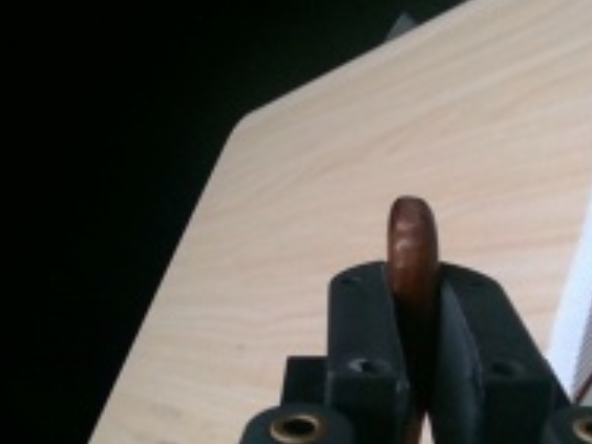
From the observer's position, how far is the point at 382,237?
40.4 cm

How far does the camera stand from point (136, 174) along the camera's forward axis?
1306 millimetres

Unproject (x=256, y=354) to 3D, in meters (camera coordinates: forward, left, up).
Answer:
(0.459, 0.026, -0.090)

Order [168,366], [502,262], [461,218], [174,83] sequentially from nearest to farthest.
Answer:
1. [502,262]
2. [461,218]
3. [168,366]
4. [174,83]

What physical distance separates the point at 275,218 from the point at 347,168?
8.6 centimetres

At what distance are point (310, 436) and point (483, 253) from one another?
272 mm

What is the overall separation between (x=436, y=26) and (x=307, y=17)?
1.045 m

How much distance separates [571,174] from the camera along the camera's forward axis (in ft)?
0.992

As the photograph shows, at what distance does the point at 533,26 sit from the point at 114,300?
1046 millimetres

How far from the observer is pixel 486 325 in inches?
3.32

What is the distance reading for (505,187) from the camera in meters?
0.336

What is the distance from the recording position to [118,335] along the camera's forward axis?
128.3cm

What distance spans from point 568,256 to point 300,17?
1276 millimetres

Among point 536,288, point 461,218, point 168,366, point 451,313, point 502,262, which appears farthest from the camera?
point 168,366

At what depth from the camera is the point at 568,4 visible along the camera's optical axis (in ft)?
1.206

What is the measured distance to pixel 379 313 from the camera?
90mm

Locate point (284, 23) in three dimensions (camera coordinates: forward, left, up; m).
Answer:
(1.457, 0.020, 0.410)

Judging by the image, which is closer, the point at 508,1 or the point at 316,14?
the point at 508,1

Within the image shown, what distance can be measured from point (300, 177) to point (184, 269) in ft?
0.579

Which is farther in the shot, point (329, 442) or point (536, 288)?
point (536, 288)

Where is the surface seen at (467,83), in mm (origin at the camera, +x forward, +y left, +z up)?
(411, -103, 83)

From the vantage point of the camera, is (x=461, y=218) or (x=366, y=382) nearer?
(x=366, y=382)

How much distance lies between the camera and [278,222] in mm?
535
